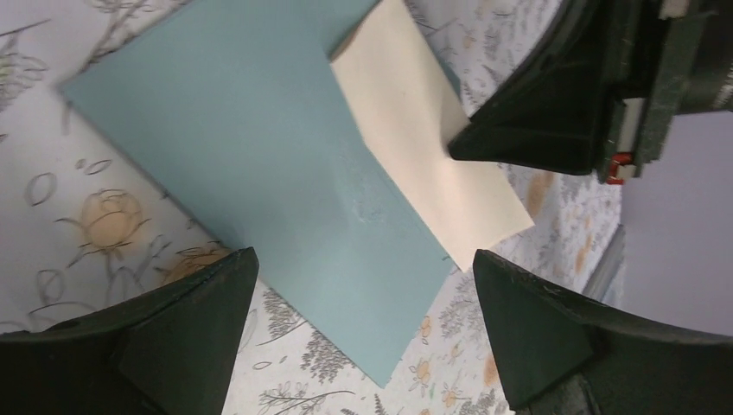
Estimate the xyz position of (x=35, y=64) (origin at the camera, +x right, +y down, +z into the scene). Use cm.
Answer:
(-9.3, -4.1, 10.3)

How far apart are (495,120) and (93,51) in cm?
18.2

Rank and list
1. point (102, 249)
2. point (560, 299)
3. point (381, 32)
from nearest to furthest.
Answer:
point (560, 299), point (102, 249), point (381, 32)

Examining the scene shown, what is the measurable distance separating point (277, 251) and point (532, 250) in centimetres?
31.2

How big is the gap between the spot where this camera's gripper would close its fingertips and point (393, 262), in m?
0.081

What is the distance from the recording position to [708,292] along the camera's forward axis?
2.269 feet

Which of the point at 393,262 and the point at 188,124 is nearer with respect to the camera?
the point at 188,124

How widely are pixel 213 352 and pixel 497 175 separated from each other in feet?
0.675

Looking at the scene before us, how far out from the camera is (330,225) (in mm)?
186

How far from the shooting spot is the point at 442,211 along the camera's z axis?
252 mm

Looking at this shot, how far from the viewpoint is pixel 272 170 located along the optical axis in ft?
0.526

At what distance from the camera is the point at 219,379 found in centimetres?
11.3

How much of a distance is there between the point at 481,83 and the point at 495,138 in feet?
0.263

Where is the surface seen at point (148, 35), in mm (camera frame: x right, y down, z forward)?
(-72, -58, 121)

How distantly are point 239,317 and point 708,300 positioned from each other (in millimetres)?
905

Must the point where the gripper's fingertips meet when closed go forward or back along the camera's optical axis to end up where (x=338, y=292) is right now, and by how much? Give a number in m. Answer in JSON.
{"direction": "forward", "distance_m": 0.048}

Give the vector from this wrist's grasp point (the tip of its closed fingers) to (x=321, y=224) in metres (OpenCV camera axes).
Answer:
(-0.021, -0.012, 0.033)

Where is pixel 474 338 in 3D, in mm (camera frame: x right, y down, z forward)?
(92, 110, 320)

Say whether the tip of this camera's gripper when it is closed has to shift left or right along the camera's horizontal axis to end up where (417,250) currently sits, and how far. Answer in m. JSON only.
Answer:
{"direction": "right", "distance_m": 0.034}

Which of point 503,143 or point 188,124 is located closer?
point 188,124

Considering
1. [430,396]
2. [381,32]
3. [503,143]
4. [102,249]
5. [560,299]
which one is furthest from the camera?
[430,396]

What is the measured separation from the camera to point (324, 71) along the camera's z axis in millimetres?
172

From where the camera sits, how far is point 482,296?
5.51 inches

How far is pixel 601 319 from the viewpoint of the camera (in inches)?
3.04

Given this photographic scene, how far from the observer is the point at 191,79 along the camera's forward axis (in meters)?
0.132

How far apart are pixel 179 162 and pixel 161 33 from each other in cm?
4.3
